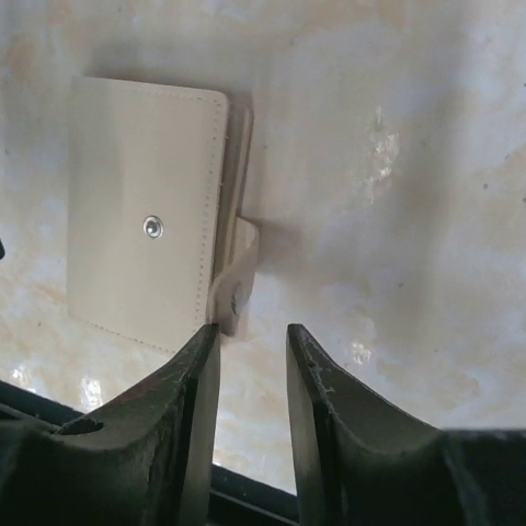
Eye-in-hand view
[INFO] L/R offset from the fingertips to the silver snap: 1.5 in left.
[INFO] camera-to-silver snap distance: 7.3 in.
